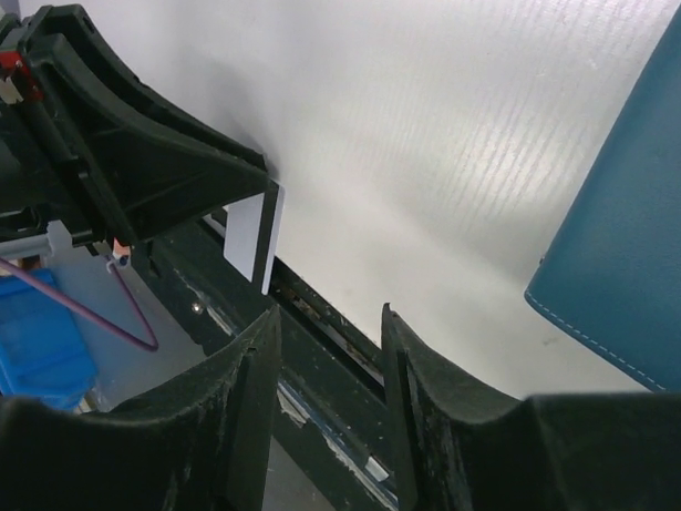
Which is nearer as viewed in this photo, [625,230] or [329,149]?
[625,230]

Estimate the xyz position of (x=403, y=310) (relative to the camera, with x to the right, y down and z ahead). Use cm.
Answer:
(3.3, 2.9, 22.4)

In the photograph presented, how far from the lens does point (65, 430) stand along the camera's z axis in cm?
4.2

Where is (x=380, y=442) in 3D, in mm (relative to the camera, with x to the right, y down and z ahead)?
(25, 116, 267)

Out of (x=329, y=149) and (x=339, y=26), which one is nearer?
(x=339, y=26)

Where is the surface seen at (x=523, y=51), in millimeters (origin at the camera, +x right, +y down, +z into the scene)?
(65, -72, 153)

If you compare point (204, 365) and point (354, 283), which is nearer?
point (204, 365)

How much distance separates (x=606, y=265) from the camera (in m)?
0.133

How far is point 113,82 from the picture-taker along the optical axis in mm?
215

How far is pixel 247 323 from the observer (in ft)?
1.114

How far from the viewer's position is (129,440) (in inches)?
1.94

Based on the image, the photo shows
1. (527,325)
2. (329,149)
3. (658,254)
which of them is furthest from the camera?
(329,149)

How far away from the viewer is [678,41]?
0.112m

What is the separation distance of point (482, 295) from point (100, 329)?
63.4 centimetres

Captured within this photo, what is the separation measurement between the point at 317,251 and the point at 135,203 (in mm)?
101

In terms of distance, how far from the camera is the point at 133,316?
1.707ft

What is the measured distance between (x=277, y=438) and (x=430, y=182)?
0.260m

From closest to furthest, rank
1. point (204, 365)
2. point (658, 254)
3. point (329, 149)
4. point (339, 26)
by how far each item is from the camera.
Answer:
1. point (204, 365)
2. point (658, 254)
3. point (339, 26)
4. point (329, 149)

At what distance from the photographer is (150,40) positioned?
32.9cm

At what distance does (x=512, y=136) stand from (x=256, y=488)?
5.74 inches

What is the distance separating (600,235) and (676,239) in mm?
19

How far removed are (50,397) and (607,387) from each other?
2.530 feet

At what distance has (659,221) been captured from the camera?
120 mm
